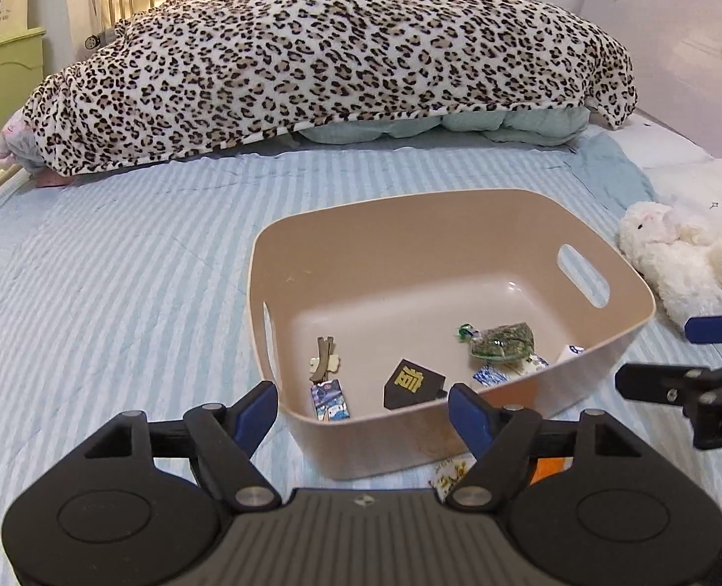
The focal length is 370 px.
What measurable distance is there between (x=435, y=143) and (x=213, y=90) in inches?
17.50

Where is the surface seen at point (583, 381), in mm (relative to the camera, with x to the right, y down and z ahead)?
(162, 64, 230)

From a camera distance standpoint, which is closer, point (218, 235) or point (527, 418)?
point (527, 418)

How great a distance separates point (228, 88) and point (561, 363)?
25.51 inches

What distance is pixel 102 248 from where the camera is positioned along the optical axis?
437 millimetres

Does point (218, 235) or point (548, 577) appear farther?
point (218, 235)

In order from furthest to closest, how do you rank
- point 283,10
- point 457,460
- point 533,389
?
point 283,10
point 457,460
point 533,389

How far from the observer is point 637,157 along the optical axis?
60.8cm

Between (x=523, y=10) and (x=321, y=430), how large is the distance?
2.635 feet

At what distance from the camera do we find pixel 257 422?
118 mm

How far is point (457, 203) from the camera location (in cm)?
33.6

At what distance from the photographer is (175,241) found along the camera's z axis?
0.447m

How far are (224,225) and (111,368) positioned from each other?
24.8 cm

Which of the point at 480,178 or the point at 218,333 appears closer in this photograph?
the point at 218,333

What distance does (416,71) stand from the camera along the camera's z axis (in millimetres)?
575

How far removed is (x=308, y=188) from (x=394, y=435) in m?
0.446

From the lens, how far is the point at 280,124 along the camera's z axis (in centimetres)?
61.8

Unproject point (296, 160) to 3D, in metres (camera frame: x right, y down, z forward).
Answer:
(-0.113, -0.234, 0.618)

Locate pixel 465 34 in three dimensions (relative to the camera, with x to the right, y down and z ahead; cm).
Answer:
(19.0, -47.6, 53.9)

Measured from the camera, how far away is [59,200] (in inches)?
22.07

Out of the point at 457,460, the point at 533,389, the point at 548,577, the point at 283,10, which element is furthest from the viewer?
the point at 283,10

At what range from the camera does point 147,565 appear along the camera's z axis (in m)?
0.037
